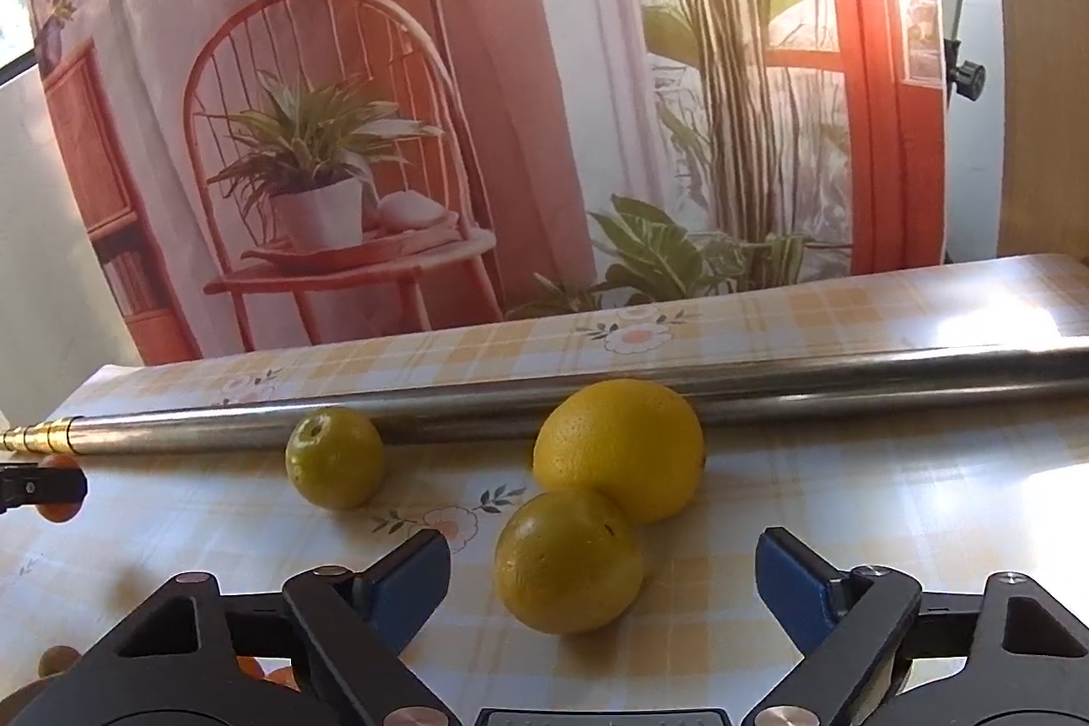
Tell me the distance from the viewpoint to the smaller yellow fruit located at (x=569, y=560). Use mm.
Close to 177 millimeters.
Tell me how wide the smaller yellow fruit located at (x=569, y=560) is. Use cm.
4.7 centimeters or so.
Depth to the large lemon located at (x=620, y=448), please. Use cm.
It's about 20.8 centimeters away.
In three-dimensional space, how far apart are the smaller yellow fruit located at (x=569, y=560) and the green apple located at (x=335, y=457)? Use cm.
I get 13.3 centimeters.
